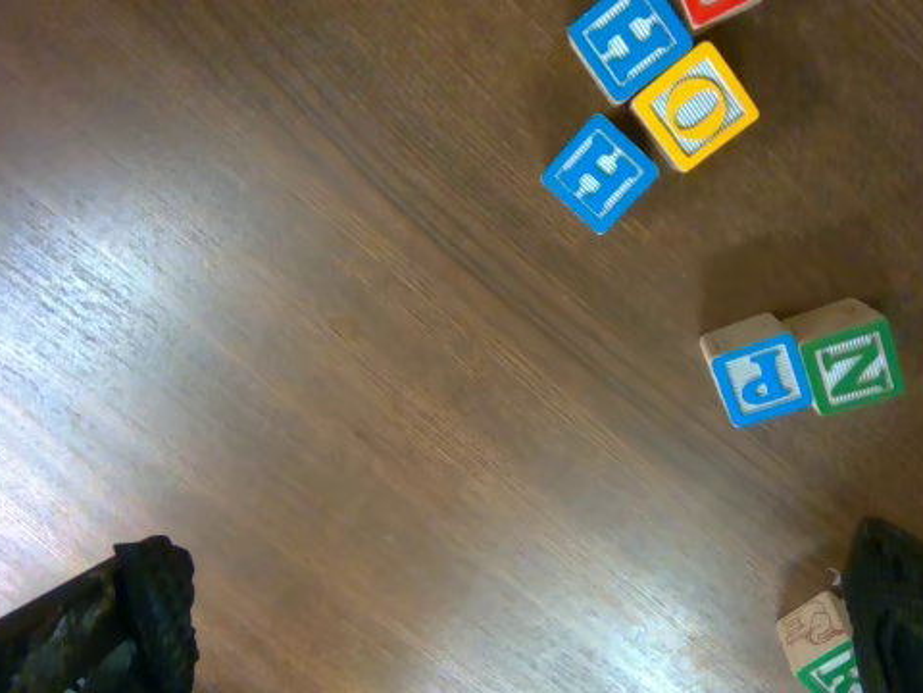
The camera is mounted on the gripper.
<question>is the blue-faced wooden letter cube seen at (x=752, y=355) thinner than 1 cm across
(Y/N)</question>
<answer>N</answer>
